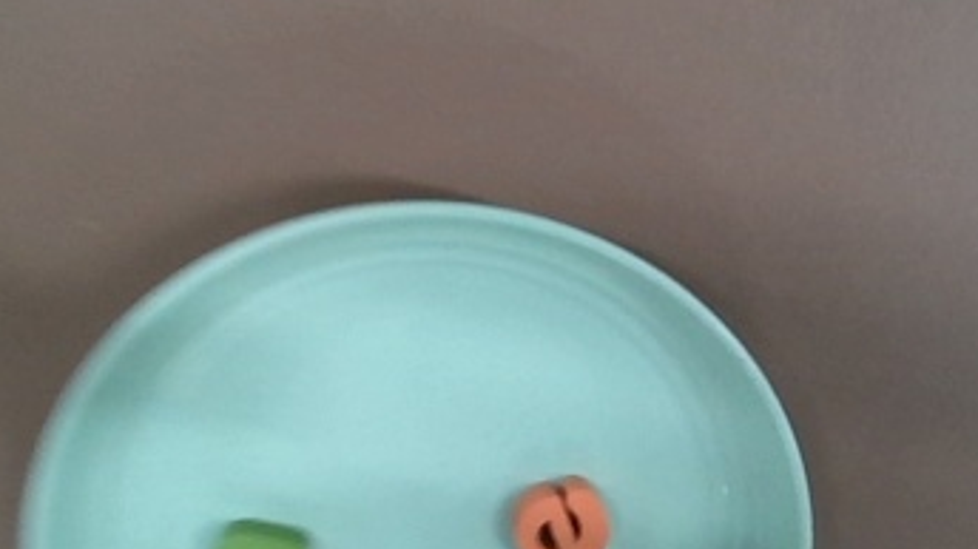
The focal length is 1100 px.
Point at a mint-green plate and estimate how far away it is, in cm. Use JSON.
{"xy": [362, 376], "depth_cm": 28.5}
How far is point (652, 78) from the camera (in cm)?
27.2
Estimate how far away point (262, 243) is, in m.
0.250
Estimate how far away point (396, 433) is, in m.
0.291
